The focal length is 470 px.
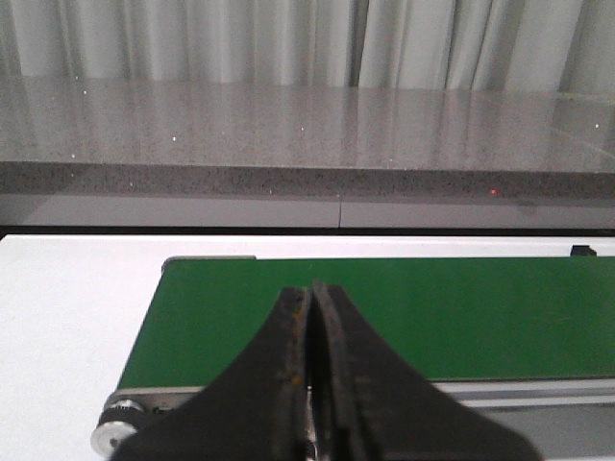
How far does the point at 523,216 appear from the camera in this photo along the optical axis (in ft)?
2.06

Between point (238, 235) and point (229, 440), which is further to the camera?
point (238, 235)

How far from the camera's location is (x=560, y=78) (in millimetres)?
1174

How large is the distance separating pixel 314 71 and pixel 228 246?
2.255 feet

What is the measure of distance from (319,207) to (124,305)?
25.9 centimetres

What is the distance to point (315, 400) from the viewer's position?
0.11 m

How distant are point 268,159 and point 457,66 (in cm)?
74.8

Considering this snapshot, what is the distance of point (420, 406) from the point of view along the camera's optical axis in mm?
67

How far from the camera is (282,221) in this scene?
611 millimetres

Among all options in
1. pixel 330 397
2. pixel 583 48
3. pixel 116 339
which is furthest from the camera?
pixel 583 48

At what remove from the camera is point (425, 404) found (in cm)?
6.7

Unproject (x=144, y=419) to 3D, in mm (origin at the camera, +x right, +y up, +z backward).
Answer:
(-90, -115, -260)

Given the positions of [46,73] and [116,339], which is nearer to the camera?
[116,339]

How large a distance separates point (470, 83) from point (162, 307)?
3.410ft

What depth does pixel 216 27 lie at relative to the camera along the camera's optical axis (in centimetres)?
109.2

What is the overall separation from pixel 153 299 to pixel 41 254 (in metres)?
0.27

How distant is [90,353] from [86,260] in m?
0.17

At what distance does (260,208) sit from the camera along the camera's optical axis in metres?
0.60

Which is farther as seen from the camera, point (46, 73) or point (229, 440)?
point (46, 73)

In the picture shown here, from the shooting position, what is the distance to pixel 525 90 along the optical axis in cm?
119.3

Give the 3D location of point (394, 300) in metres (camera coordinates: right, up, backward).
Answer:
(0.066, -0.070, -0.364)

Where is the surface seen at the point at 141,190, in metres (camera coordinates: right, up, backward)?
(-0.204, 0.023, -0.578)

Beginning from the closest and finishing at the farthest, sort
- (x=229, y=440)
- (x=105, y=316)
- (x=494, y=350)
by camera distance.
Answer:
(x=229, y=440) < (x=494, y=350) < (x=105, y=316)
